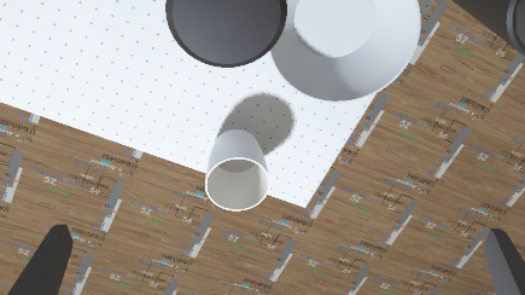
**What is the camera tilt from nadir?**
32 deg

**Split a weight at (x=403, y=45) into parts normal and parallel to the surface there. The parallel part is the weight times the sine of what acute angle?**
60 deg

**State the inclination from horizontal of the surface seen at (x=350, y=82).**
57 deg

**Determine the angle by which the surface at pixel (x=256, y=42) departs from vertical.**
90 deg

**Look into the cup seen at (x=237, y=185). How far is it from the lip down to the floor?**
0.047 m

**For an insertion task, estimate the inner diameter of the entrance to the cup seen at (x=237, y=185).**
0.049 m

